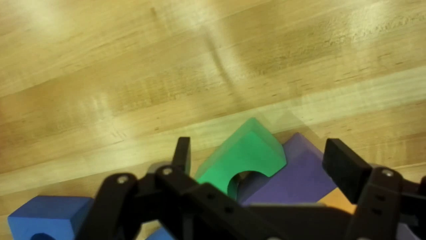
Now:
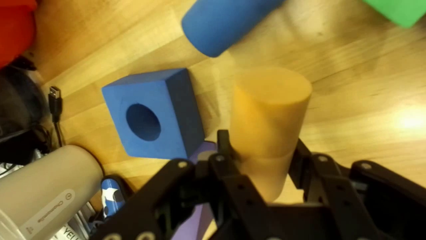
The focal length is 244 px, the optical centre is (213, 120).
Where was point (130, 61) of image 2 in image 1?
[41, 185]
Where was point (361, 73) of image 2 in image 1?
hidden
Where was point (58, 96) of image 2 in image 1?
out of view
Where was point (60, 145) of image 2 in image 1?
out of view
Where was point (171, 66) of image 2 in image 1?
[79, 194]
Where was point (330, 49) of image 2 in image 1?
hidden
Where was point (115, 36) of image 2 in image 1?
[29, 165]
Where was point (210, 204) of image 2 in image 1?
on the gripper
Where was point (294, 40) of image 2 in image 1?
hidden
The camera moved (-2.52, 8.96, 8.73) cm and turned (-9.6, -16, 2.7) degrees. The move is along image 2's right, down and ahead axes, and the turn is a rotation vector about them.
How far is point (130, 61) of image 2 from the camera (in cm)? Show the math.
Match in image 1: (41, 185)
Lens distortion: small
With the camera's turn undone = (41, 185) rotated by (9.6, 16, -2.7) degrees = (133, 142)
Shift in y = 142 - 61 = 81 px
Pixels from centre = 142 - 120 = 22 px
Depth = (focal length * move down - pixels from centre * move ahead) / shift = (244 * 8.96 - 22 * 8.73) / 81 = (2186.24 - 192.06) / 81 = 1994.18 / 81 = 24.6 cm
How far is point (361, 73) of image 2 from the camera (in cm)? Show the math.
Match in image 1: hidden, so can't triangulate
Depth by eye: about 16.9 cm
